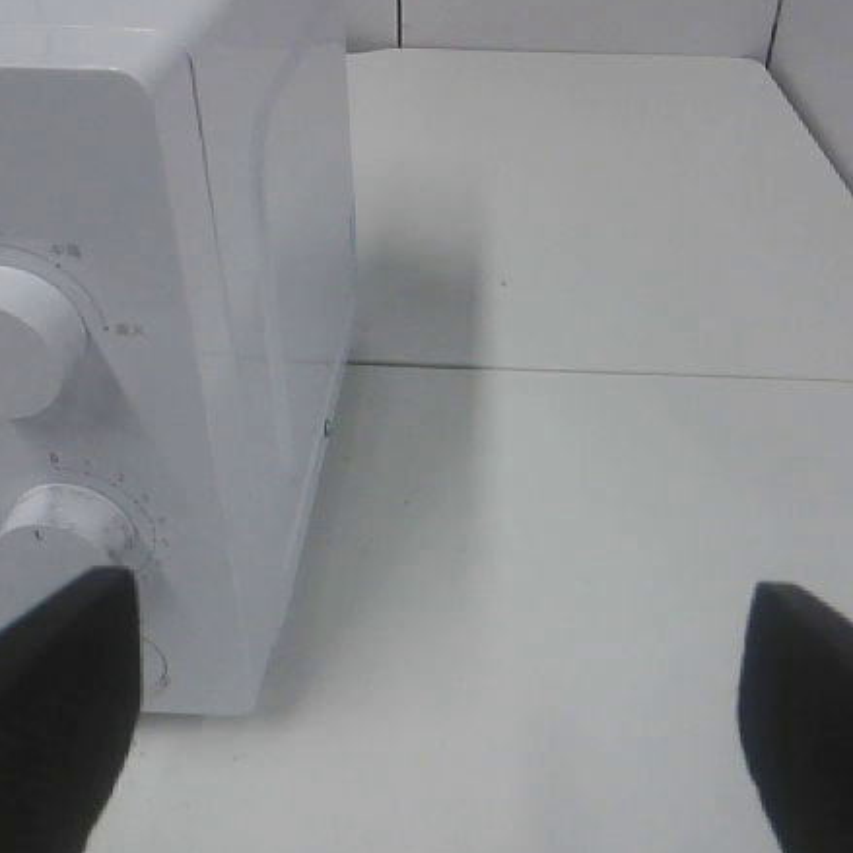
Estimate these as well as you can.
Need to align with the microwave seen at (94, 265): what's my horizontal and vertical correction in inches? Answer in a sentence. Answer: Slide 3.5 inches to the left and 0.5 inches up.
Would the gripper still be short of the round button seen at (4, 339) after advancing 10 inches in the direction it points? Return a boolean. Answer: False
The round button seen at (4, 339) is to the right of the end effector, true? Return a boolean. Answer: False
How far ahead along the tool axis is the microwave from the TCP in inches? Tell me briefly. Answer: 5.7 inches or so.
